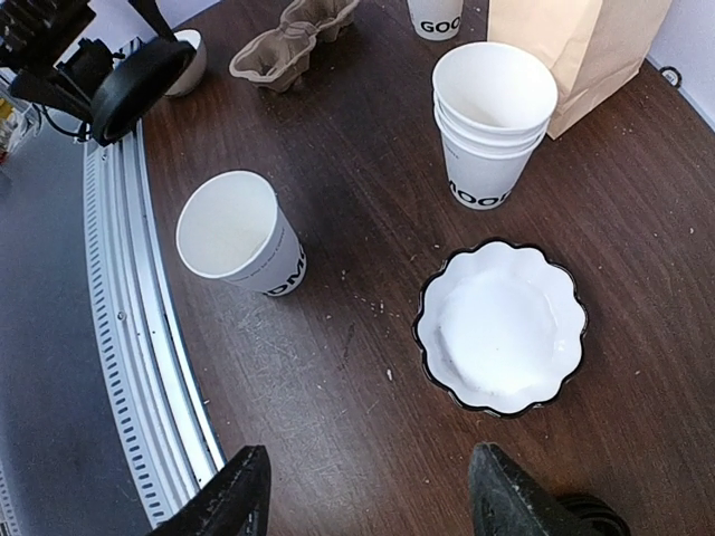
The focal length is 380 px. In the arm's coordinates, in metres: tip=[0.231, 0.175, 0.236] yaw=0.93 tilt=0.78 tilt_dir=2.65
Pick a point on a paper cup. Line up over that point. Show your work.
Paper cup: pixel (237, 239)
Where the gripper would land: (408, 420)
Offset right in the image ≈ -0.138 m
Offset up in the image ≈ 0.153 m
Image right, in the arm's axes = (cos(yaw), sin(yaw)) = (cos(0.93), sin(0.93)) = (0.598, 0.802)
Image up, in the arm's axes = (-sin(yaw), cos(yaw)) = (-0.802, 0.598)
Move = offset right * image right + offset up * image up = -0.138 * (0.598, 0.802) + 0.153 * (-0.802, 0.598) = (-0.205, -0.019) m
Target = tip + move = (0.231, 0.175) + (-0.205, -0.019) = (0.026, 0.156) m
Distance to move = sqrt((-0.205)^2 + (-0.019)^2) = 0.206 m
Lined up already (within 0.02 m)? 0.206 >= 0.02, so no
